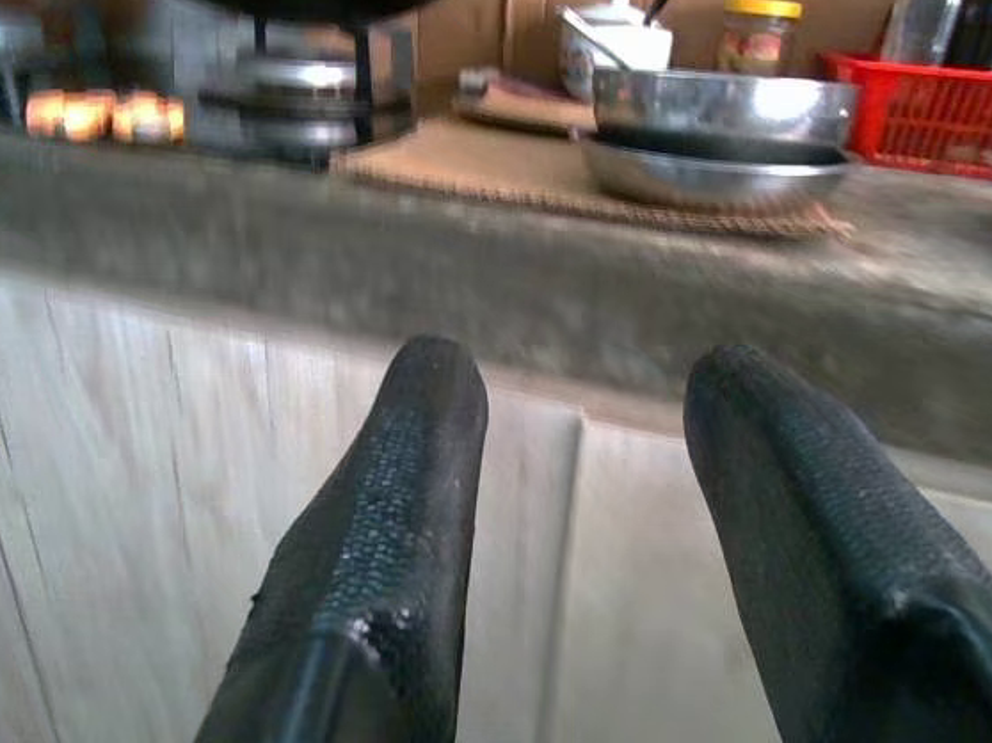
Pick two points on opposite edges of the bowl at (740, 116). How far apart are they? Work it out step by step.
Real size ≈ 14.6 cm
Endpoints: (593, 106), (850, 125)
Size in the image = sqrt((850 - 593)^2 + (125 - 106)^2) = 258 px
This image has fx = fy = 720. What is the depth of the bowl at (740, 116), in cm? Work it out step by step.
Distance from the camera = focal length * real size / size in the image = 720 * 14.6 / 258 = 40.7 cm
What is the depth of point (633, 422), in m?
0.401
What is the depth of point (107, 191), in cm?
42.2
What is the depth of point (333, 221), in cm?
39.6
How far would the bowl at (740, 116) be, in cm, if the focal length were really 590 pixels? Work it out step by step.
Distance from the camera = focal length * real size / size in the image = 590 * 14.6 / 258 = 33.4 cm
